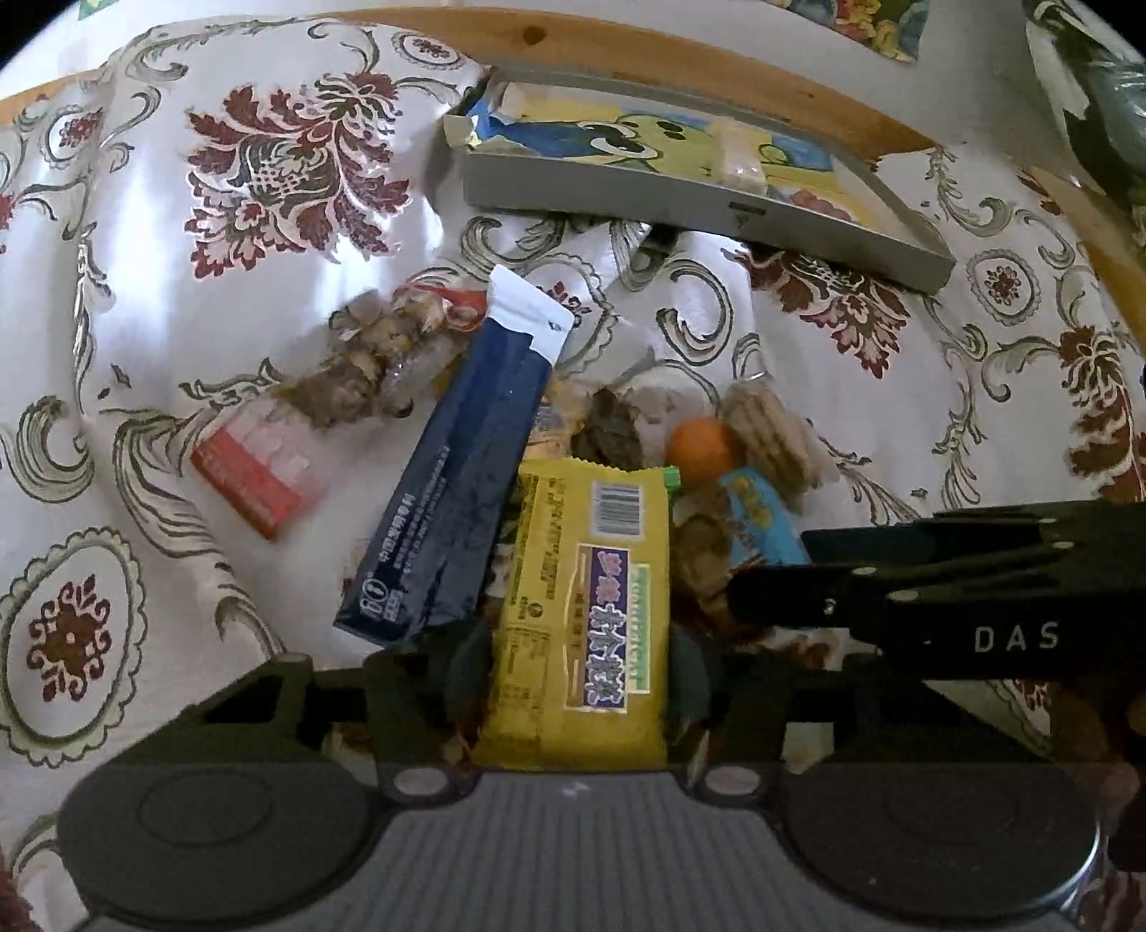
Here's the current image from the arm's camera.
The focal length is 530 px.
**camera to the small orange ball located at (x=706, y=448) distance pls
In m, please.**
Depth: 0.207 meters.

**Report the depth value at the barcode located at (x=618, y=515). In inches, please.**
6.7 inches.

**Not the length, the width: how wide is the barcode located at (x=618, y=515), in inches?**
The barcode located at (x=618, y=515): about 0.6 inches.

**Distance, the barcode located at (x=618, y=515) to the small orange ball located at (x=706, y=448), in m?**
~0.059 meters

